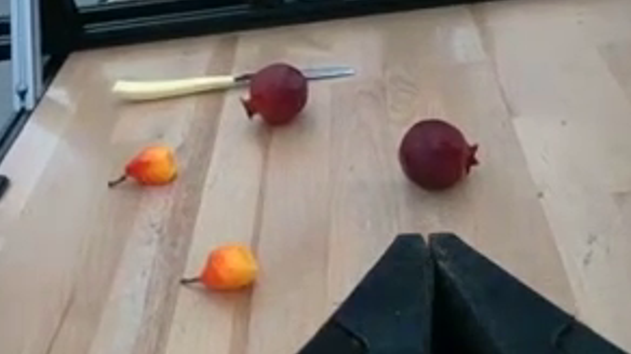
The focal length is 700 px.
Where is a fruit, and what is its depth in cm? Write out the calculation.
Pixel: (439, 160)
Edge pixels: (412, 180), (458, 129)
Span in the image = √((458 − 412)² + (180 − 129)²) = 69 px
True span ≈ 4.6 cm
Depth = focal length × true span / span in the image = 700 × 4.6 / 69 = 46.7 cm
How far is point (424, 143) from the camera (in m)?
0.465
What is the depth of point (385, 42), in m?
0.663
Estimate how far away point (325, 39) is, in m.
0.681
